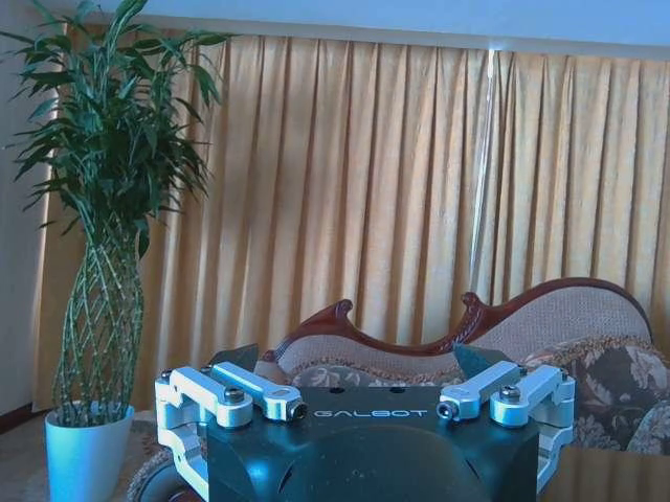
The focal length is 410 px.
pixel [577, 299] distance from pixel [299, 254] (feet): 5
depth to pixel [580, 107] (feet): 8
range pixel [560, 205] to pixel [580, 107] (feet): 2
